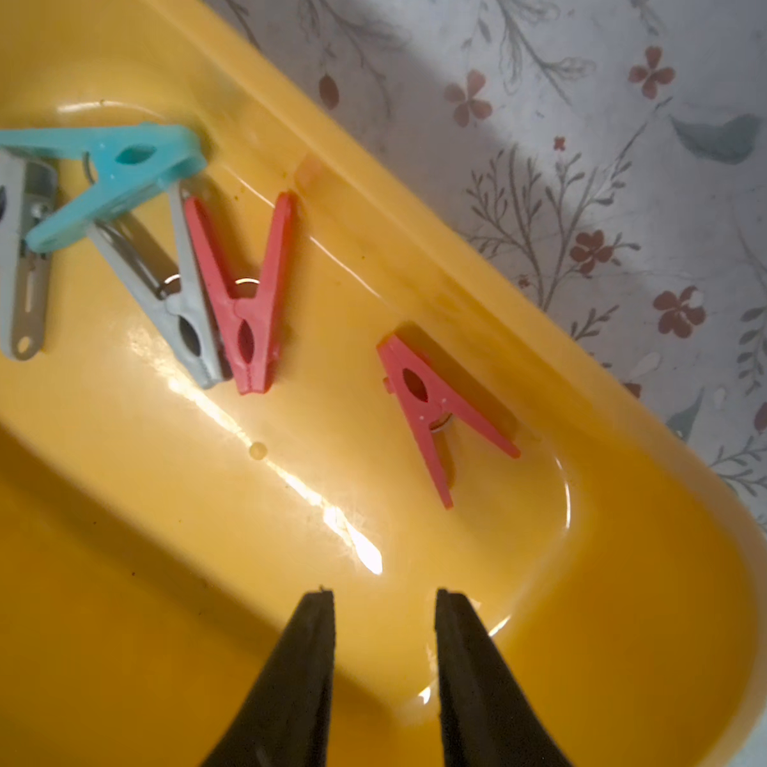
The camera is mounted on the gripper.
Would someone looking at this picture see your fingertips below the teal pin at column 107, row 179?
Yes.
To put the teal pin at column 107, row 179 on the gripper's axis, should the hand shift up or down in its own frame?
Up.
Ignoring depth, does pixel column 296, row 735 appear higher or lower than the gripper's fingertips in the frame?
Lower.
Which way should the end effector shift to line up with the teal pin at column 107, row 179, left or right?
Left.
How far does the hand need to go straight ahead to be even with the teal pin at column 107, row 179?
0.066 m.
